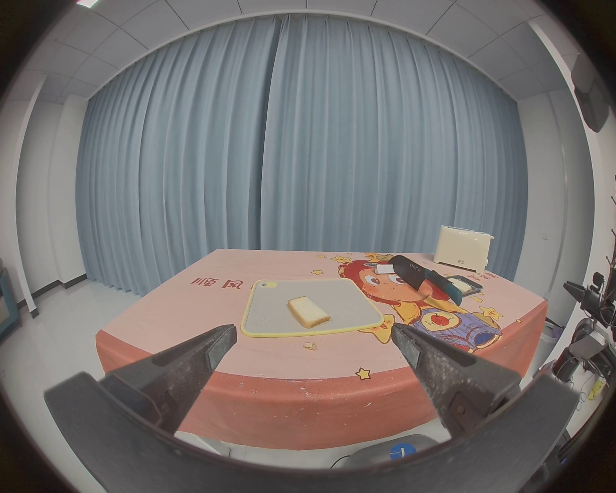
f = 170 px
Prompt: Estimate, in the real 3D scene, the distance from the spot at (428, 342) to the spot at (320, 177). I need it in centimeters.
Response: Somewhere around 116.6 centimeters.

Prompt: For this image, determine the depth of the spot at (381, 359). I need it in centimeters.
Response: The camera is 19.9 centimeters from the spot at (381, 359).

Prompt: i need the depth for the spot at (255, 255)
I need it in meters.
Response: 0.641 meters.

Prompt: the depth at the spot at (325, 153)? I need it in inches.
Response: 41.6 inches or so.

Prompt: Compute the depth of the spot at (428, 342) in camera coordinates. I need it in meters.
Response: It's about 0.060 meters away.

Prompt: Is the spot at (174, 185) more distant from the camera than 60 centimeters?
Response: yep

